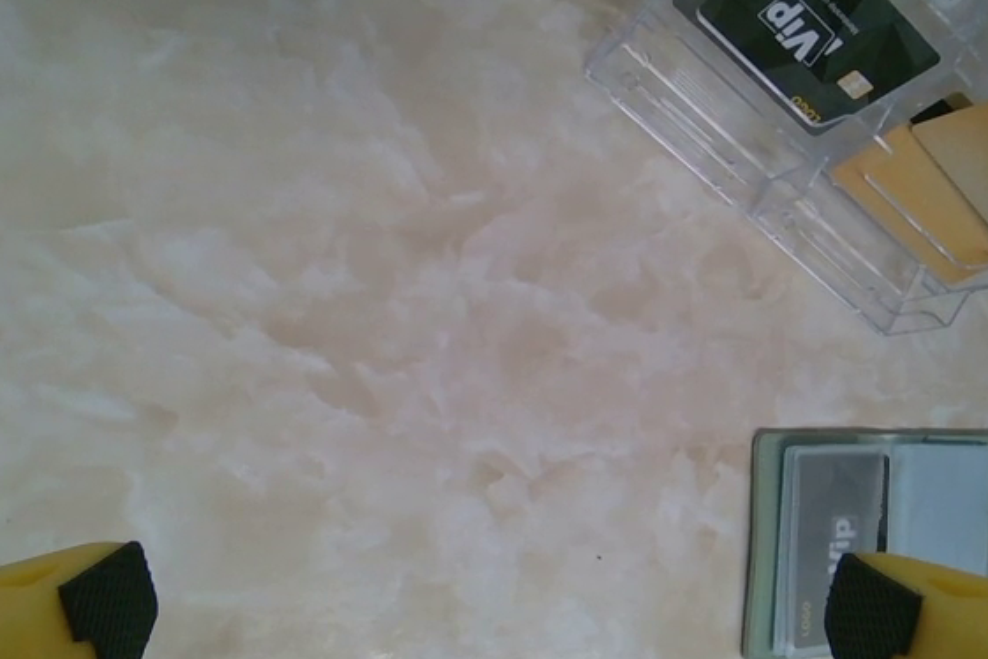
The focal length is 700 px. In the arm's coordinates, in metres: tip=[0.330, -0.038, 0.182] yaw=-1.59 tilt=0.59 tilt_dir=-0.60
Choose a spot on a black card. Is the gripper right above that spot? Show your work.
Black card: pixel (805, 7)
Spot straight below the gripper: (327, 435)
Gap right in the image: about 0.162 m
Gap up in the image: about 0.158 m
Image right, in the arm's axes = (cos(yaw), sin(yaw)) = (cos(-1.59), sin(-1.59)) = (-0.019, -1.000)
Image up, in the arm's axes = (-sin(yaw), cos(yaw)) = (1.000, -0.019)
Move = gap right * image right + gap up * image up = 0.162 * (-0.019, -1.000) + 0.158 * (1.000, -0.019) = (0.155, -0.165) m
Goal = tip + move = (0.330, -0.038) + (0.155, -0.165) = (0.485, -0.203) m
Distance to move = sqrt(0.155^2 + (-0.165)^2) = 0.226 m
Lined up (within 0.02 m)? 0.226 >= 0.02, so no
